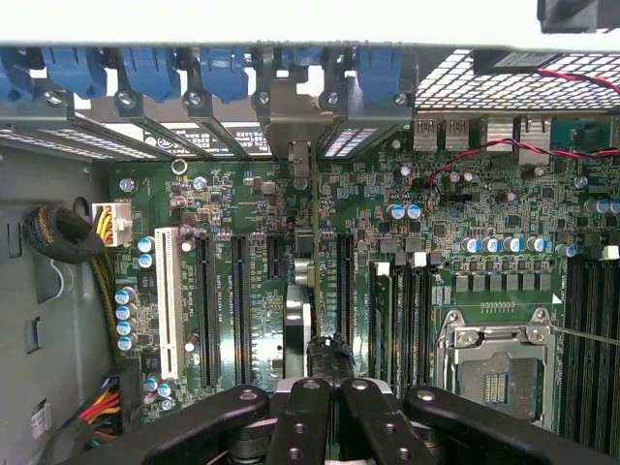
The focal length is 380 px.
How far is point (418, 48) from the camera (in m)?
0.08
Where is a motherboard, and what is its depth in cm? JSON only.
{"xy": [440, 278], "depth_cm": 23.3}
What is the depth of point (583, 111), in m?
0.19
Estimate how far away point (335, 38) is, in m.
0.07
